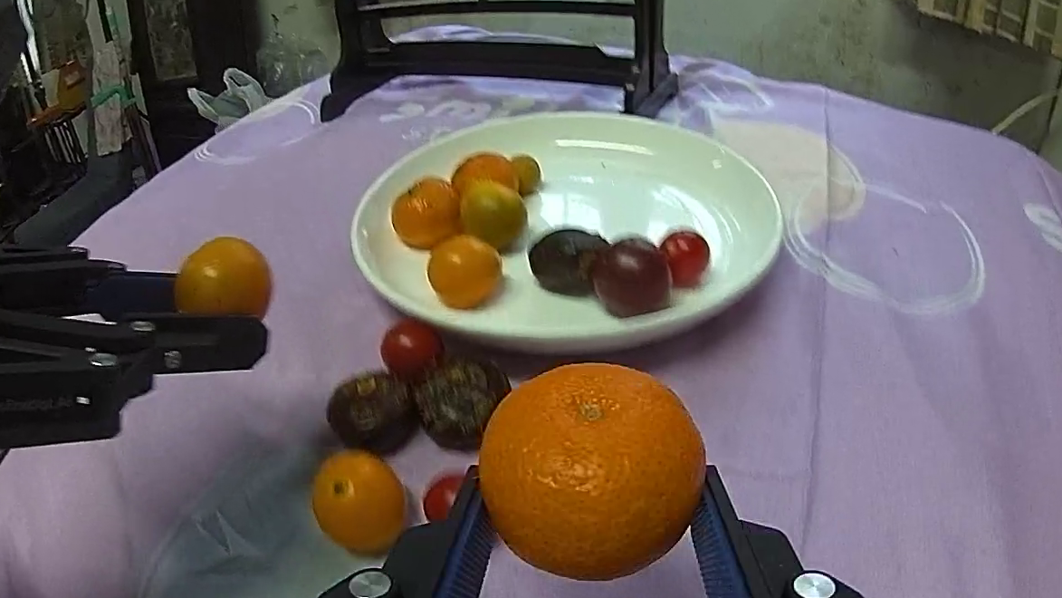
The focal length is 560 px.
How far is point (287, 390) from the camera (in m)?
0.26
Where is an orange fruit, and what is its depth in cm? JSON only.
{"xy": [593, 459], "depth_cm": 9.4}
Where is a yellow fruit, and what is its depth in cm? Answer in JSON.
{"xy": [492, 210], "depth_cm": 30.7}
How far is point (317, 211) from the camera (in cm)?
37.7
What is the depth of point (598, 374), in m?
0.11
